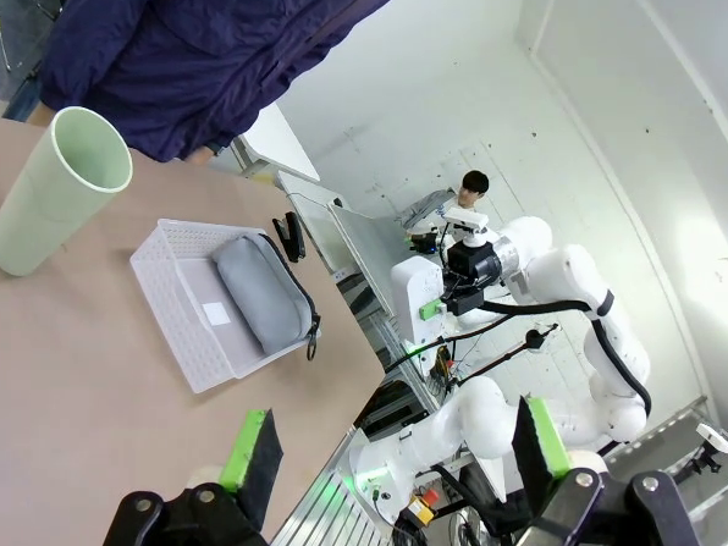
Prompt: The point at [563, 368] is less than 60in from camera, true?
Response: No

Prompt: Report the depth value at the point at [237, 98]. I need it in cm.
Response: 70.1cm

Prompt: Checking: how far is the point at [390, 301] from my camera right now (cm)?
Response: 185.3cm

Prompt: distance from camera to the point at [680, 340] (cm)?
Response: 264.3cm

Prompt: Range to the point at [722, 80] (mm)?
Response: 1280mm

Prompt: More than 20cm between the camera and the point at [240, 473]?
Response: No

